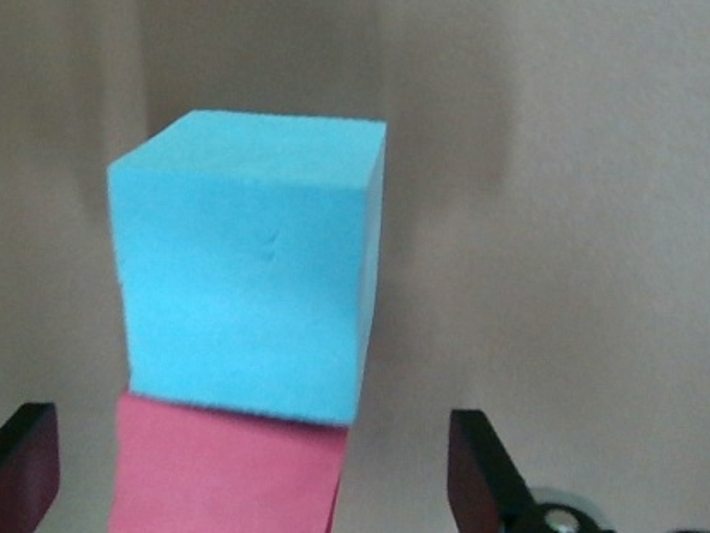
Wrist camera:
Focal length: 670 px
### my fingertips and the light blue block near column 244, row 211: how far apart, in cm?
Looks like 6.5 centimeters.

